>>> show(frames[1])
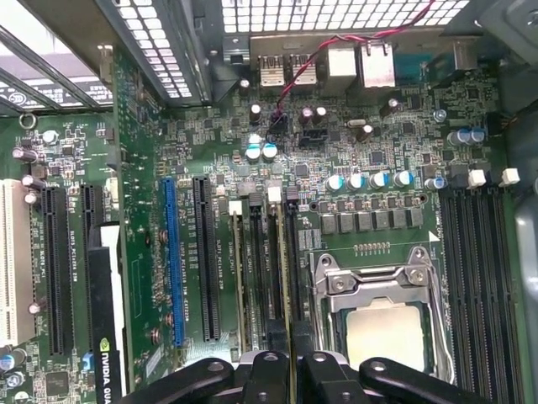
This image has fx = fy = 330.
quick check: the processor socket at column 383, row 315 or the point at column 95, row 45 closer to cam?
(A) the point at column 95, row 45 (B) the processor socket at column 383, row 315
(A)

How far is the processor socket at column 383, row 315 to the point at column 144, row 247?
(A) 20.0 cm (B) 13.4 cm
(B)

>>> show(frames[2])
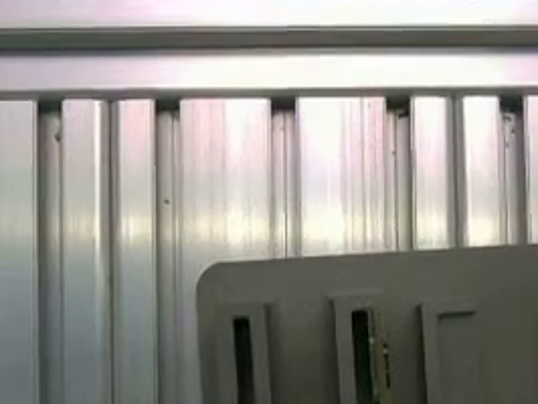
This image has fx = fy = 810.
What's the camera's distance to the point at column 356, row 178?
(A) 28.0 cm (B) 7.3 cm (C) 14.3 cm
(A)

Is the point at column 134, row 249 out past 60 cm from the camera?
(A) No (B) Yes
(A)

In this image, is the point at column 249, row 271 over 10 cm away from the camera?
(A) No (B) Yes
(B)

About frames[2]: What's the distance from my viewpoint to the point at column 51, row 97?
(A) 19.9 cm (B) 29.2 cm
(B)

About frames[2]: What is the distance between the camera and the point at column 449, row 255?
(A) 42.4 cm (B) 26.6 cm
(B)

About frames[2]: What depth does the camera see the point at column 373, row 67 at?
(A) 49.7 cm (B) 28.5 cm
(B)

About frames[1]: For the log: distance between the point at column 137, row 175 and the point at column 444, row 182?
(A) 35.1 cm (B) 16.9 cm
(B)

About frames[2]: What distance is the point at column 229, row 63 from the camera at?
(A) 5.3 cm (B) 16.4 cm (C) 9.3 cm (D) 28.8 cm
(D)

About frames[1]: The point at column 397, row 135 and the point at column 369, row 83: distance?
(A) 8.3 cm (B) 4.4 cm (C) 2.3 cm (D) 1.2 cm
(B)

